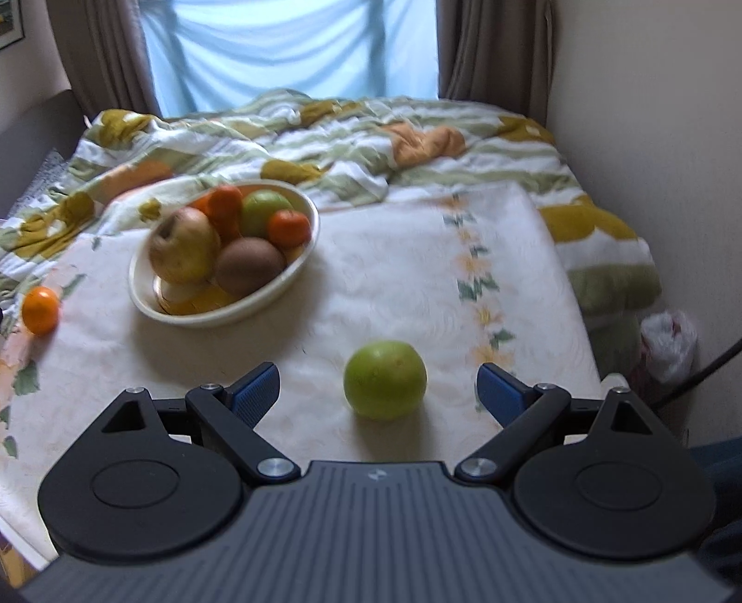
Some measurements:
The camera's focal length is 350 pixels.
Question: Someone directly behind the camera, looking where it looks, wants to face the plastic bag at (668,333). Should they turn left or right?
A: left B: right
Answer: B: right

Question: Should the operator aim the camera further right or left to frame the white bowl at (143,294) in the middle?
A: right B: left
Answer: B: left

Question: Suppose a haze effect is added that grows stronger toward the bottom of the picture; which of the orange at (290,229) or the green apple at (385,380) looks hazier?
A: the orange B: the green apple
Answer: B: the green apple

